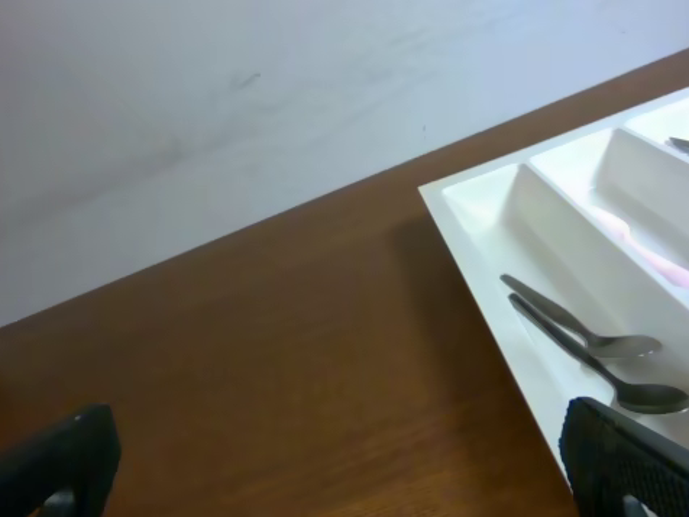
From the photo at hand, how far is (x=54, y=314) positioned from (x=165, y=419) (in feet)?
1.204

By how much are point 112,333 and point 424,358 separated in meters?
0.383

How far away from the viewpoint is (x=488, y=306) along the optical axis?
284mm

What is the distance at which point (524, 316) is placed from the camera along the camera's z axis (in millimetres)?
328

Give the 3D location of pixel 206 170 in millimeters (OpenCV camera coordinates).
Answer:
(-176, -112, 598)

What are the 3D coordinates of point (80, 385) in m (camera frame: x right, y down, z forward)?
(-0.267, 0.129, 0.470)

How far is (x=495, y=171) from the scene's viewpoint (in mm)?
412

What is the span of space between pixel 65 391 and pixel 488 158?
52.3 cm

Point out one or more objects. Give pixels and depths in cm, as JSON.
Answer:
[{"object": "pale wall", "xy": [168, 113], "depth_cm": 55.8}]

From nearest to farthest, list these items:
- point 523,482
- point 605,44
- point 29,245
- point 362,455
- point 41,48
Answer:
point 523,482
point 362,455
point 41,48
point 605,44
point 29,245

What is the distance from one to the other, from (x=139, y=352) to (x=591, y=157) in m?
0.468

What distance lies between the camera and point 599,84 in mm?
597

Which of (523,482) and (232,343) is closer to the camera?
(523,482)

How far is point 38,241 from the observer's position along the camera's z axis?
0.619m

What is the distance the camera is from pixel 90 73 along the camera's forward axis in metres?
0.527

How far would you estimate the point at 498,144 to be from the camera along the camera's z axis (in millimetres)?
568

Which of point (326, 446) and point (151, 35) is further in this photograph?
point (151, 35)

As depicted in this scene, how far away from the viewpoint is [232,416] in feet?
1.176
